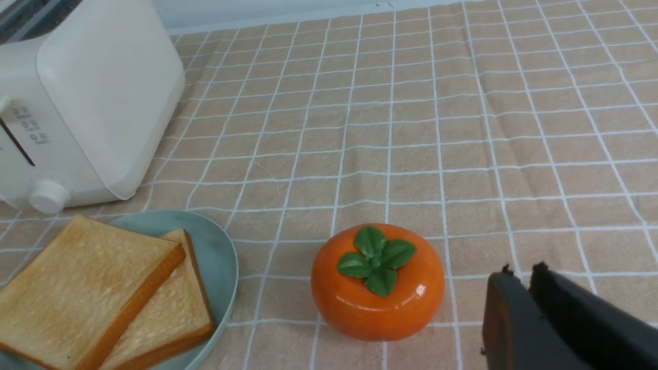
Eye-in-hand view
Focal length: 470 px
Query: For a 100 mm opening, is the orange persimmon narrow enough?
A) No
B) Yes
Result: B
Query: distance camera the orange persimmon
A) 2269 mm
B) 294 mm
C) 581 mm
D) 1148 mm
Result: B
